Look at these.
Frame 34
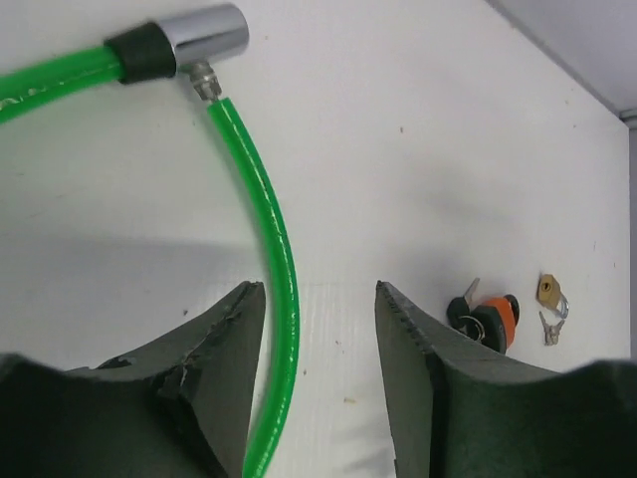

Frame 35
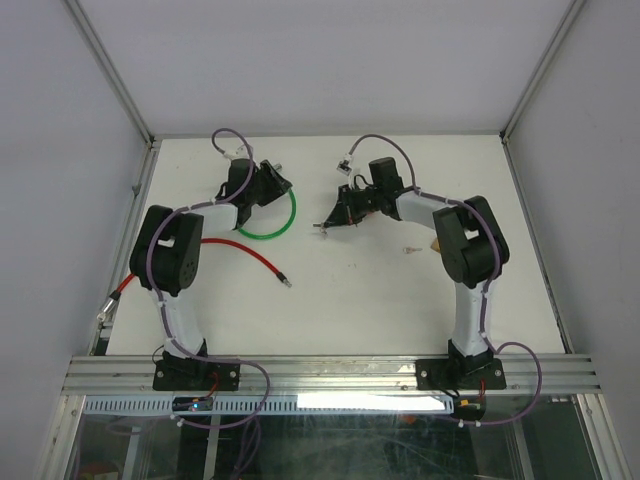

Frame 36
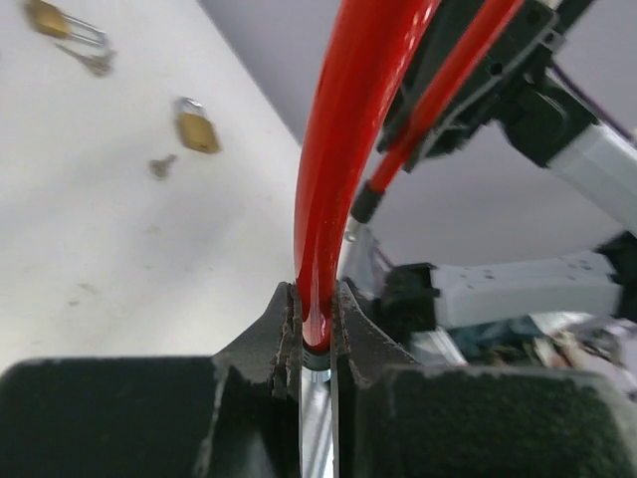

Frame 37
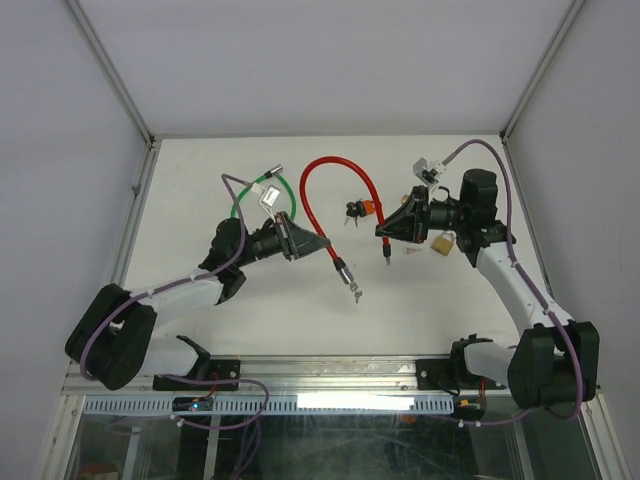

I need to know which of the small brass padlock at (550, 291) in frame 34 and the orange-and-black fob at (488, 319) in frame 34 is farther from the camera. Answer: the small brass padlock
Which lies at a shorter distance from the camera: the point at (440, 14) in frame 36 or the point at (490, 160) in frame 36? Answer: the point at (440, 14) in frame 36
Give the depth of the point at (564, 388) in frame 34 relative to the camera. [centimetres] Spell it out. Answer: four centimetres
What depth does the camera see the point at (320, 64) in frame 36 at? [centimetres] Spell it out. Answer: sixty-seven centimetres
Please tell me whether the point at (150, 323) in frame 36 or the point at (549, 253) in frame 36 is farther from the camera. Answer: the point at (549, 253) in frame 36
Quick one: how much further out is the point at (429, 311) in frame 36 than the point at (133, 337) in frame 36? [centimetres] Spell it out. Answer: seventeen centimetres
